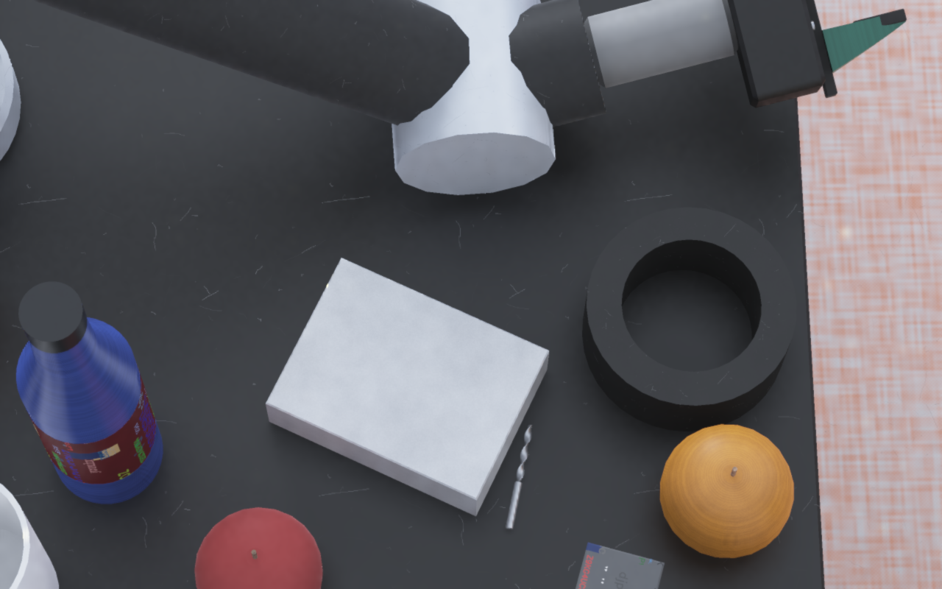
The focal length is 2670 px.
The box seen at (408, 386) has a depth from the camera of 1.45 m.
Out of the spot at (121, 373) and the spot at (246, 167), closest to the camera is the spot at (121, 373).
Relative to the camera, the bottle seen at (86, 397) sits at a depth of 1.31 m.
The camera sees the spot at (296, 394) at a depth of 1.44 m.
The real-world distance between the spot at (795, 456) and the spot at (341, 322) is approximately 0.26 m.
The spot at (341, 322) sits 1.46 m from the camera.
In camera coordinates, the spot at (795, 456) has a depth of 1.47 m.
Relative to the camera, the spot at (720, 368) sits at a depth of 1.44 m.
